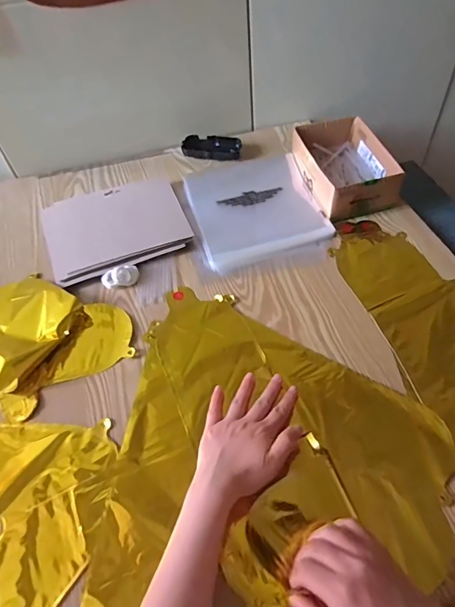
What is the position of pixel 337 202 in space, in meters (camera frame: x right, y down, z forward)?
(0.173, -0.158, 0.644)

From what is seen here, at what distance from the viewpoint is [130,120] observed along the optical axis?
30.89 inches

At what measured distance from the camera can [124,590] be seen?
1.329 ft

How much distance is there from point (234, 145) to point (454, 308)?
49.7 cm

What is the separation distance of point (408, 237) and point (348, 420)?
332mm

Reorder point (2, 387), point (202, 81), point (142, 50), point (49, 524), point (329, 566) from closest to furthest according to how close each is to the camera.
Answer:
point (329, 566)
point (49, 524)
point (2, 387)
point (142, 50)
point (202, 81)

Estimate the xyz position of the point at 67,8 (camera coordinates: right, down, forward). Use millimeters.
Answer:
(-235, -437, 637)

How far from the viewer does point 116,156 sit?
822mm

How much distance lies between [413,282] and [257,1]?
21.22 inches

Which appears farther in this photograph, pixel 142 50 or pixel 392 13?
pixel 392 13

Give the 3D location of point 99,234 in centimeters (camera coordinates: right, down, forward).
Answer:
(-21.0, -11.5, 71.4)

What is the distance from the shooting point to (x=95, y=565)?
0.419 metres

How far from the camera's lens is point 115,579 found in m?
0.411

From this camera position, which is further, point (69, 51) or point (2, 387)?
point (69, 51)

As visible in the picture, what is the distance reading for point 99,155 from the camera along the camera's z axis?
81.0cm

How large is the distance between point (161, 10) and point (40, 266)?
0.450m

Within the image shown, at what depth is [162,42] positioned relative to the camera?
0.713 meters

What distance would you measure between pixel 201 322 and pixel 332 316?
0.182m

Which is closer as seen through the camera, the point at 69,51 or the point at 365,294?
the point at 365,294

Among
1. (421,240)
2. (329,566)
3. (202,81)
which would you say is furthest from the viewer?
(202,81)

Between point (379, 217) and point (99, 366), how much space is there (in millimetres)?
488

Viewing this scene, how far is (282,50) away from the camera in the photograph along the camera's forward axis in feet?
2.546

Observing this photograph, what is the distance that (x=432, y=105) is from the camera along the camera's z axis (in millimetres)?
948
